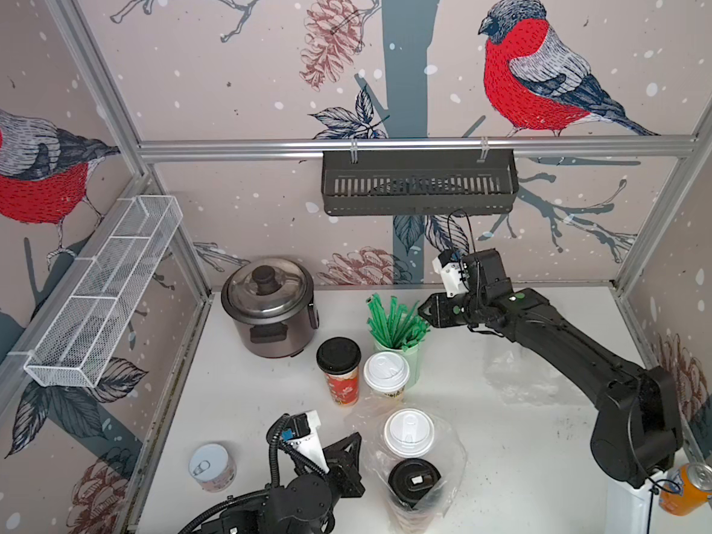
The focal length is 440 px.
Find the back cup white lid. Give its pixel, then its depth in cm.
(407, 432), 75.9 cm
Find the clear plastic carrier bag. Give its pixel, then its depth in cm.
(417, 457), 74.6 cm
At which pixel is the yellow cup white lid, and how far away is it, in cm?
(386, 375), 83.6 cm
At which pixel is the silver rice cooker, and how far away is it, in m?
(271, 311), 0.934 m
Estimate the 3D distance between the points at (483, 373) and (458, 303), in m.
0.299
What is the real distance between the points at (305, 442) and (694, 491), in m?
0.676
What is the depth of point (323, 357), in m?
0.868
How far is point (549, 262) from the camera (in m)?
1.232
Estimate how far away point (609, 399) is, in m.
0.512
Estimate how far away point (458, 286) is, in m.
0.833
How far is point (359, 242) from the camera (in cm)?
118.7
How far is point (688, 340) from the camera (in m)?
0.983
